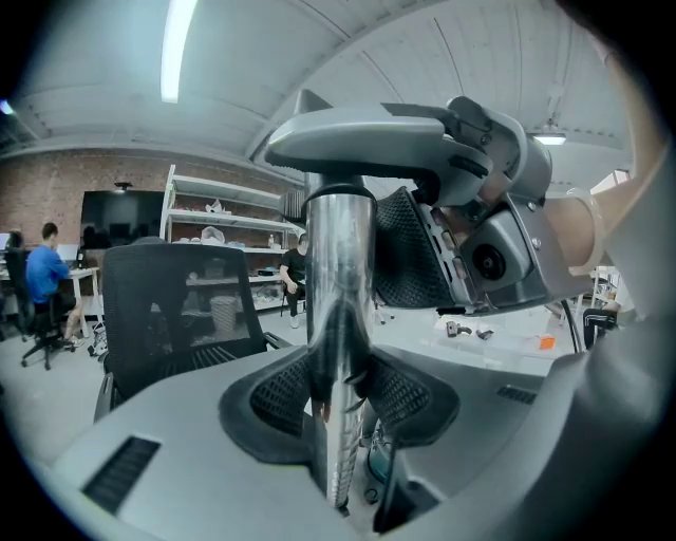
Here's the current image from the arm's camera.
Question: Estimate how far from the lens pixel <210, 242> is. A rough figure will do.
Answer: 182 cm

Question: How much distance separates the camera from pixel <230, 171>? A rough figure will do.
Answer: 235 cm

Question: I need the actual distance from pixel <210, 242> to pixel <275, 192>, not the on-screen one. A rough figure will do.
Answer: 179 cm

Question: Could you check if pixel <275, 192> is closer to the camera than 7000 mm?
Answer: yes

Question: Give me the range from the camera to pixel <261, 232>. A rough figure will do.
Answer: 287 cm

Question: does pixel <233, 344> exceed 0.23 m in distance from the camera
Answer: yes

